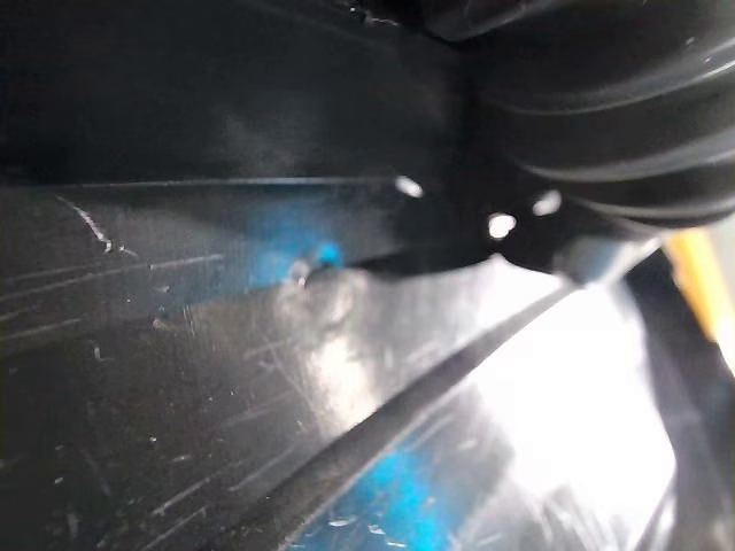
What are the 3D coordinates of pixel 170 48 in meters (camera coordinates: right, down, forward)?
(-0.027, -0.031, 0.045)

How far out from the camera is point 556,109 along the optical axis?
0.053m

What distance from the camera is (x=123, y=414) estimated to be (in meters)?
0.043

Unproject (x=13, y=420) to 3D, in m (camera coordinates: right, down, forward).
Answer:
(-0.038, 0.014, 0.036)

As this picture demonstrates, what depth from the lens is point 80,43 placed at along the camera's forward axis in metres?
0.040

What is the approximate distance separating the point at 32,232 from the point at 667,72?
0.077 meters

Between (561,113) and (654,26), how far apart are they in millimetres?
14

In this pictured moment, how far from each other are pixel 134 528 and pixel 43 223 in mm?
37

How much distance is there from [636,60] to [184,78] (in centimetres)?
5.8

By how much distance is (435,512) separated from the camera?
0.243 ft

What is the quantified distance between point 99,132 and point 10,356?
1.09 inches

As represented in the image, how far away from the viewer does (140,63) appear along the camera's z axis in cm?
4.3

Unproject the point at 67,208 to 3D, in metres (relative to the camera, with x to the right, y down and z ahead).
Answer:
(-0.038, -0.009, 0.042)

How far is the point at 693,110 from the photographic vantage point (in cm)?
4.2

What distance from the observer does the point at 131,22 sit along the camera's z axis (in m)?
0.043

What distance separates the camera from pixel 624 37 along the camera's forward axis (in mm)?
45

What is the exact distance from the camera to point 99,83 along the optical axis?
41 mm
